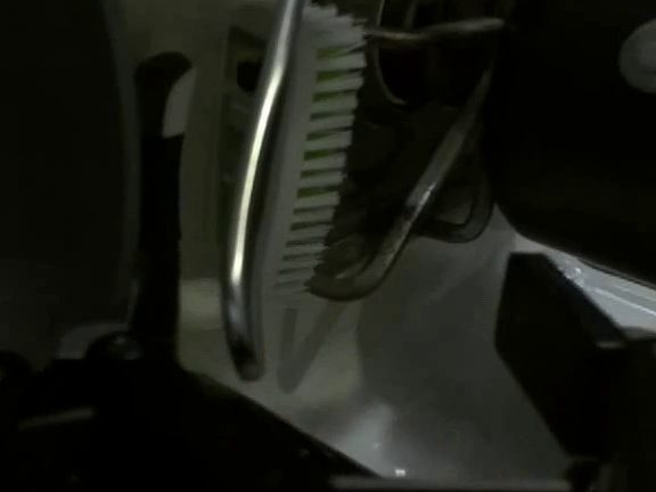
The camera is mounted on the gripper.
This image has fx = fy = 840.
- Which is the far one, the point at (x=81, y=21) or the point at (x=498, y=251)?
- The point at (x=498, y=251)
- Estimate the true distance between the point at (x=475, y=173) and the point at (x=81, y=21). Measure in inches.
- About 10.6 inches
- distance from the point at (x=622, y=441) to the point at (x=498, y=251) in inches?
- About 15.8 inches
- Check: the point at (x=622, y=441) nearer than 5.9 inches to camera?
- Yep
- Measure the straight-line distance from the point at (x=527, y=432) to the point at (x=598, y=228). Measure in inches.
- About 5.3 inches
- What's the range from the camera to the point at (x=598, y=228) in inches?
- About 13.4 inches
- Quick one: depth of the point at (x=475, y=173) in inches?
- About 14.5 inches
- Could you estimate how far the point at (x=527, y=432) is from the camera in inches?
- About 17.1 inches
